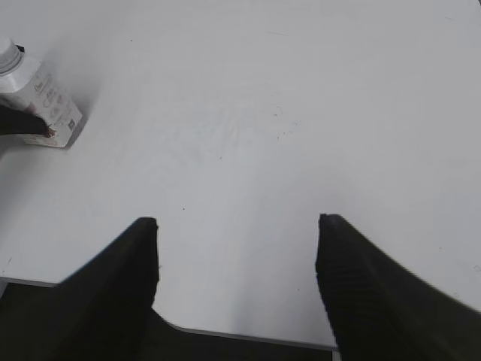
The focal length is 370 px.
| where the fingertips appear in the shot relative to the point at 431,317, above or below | Above. |
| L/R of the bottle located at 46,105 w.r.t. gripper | Left. |
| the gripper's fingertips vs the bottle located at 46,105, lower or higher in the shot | Lower. |
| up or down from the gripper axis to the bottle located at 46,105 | Down. |
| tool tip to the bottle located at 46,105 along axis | 30 centimetres. |
